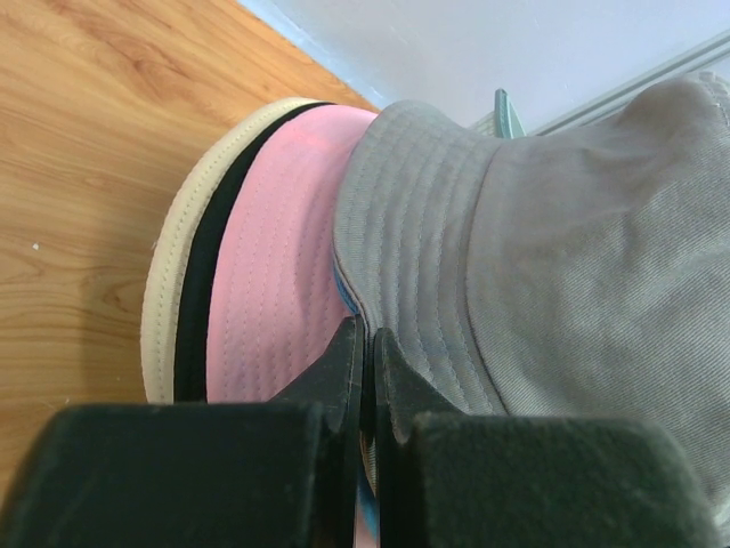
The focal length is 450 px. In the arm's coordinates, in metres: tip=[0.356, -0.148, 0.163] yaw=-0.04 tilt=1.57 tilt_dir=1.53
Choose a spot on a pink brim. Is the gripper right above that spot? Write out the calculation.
Pink brim: at (277, 308)
Spot straight below the gripper: (133, 433)
Gap right in the image ≈ -0.018 m (measured parallel to the ground, though from here the point appears right of the landing spot)
Gap up in the image ≈ 0.011 m
Image right, in the arm's axes = (cos(yaw), sin(yaw)) = (cos(-0.04), sin(-0.04)) = (0.999, -0.040)
Image up, in the arm's axes = (-sin(yaw), cos(yaw)) = (0.040, 0.999)
Move = gap right × image right + gap up × image up = -0.018 × (0.999, -0.040) + 0.011 × (0.040, 0.999) = (-0.018, 0.012) m
New position = tip + move = (0.356, -0.148) + (-0.018, 0.012) = (0.338, -0.136) m
Length of the move = √((-0.018)² + 0.012²) = 0.022 m
Lined up (within 0.02 m)? 0.022 ≥ 0.02, so no
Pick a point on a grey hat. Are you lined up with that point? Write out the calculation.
Grey hat: at (545, 274)
Spot straight below the gripper: (133, 433)
Gap right in the image ≈ 0.019 m
Gap up in the image ≈ 0.010 m
Image right, in the arm's axes = (cos(yaw), sin(yaw)) = (cos(-0.04), sin(-0.04)) = (0.999, -0.040)
Image up, in the arm's axes = (-sin(yaw), cos(yaw)) = (0.040, 0.999)
Move = gap right × image right + gap up × image up = 0.019 × (0.999, -0.040) + 0.010 × (0.040, 0.999) = (0.019, 0.009) m
New position = tip + move = (0.356, -0.148) + (0.019, 0.009) = (0.375, -0.139) m
Length of the move = √(0.019² + 0.009²) = 0.021 m
Lined up (within 0.02 m)? 0.021 ≥ 0.02, so no
